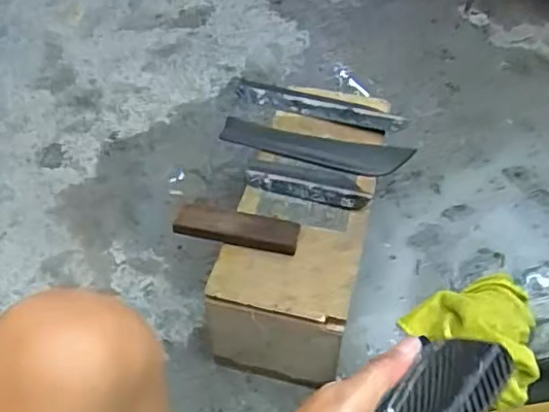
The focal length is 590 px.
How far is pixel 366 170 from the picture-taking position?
84.5 cm

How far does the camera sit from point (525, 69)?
126.0 cm

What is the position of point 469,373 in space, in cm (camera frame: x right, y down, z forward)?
(11.8, 10.2, 35.6)

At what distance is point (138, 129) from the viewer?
1.199 metres

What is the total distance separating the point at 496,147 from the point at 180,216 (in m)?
0.661

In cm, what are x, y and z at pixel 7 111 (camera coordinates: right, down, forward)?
(-54.3, -19.2, 121.8)

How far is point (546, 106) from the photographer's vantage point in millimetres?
1175

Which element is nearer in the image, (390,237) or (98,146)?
(390,237)

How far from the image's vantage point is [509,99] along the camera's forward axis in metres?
1.194

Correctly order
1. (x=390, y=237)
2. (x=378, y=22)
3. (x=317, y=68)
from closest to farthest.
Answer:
(x=390, y=237) < (x=317, y=68) < (x=378, y=22)

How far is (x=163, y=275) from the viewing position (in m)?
0.961

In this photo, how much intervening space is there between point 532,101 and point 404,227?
1.399 ft

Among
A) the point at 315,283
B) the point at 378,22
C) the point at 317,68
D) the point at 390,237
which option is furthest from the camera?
the point at 378,22

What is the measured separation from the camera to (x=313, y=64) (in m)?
1.297

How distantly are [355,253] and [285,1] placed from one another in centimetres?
91.9

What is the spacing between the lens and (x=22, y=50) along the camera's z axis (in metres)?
1.372

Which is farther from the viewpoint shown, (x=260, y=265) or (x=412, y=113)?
(x=412, y=113)

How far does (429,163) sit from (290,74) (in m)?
0.382

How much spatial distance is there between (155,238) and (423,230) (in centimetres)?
45.8

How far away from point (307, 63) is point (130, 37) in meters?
0.431

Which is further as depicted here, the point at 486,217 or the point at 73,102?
the point at 73,102

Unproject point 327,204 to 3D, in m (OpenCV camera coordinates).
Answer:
(0.072, -0.002, 0.802)

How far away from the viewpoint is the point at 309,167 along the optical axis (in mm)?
857
